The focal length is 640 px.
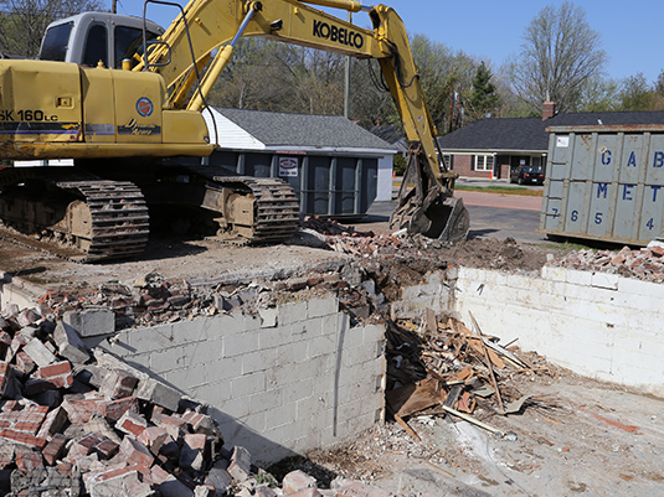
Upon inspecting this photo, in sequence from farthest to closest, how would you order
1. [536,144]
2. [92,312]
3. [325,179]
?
1. [536,144]
2. [325,179]
3. [92,312]

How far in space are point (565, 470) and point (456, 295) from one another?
4002 mm

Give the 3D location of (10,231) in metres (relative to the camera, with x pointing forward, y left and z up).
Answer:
(9.98, 5.04, 0.27)

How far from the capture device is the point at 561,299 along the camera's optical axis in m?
10.0

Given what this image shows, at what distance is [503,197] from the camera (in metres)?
28.6

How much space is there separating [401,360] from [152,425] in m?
5.07

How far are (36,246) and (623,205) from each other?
35.6 feet

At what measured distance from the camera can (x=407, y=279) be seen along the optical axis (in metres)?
10.1

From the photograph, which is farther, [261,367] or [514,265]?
[514,265]

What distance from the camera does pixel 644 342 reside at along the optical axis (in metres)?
9.36

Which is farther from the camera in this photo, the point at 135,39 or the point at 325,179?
the point at 325,179

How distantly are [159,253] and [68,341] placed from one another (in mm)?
3568

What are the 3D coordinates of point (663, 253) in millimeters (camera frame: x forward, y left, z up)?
(10175, -5164, -78)

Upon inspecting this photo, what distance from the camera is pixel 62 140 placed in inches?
300

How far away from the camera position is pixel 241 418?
694cm

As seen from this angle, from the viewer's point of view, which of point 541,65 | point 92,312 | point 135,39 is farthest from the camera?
point 541,65

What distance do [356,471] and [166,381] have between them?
2430 millimetres

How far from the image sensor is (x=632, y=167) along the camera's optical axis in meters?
12.9

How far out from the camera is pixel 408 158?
1227cm

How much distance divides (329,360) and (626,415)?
418cm

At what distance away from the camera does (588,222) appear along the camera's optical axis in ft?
44.8

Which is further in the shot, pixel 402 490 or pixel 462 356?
pixel 462 356

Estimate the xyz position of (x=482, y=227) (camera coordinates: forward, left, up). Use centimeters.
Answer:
(1690, -391, 55)
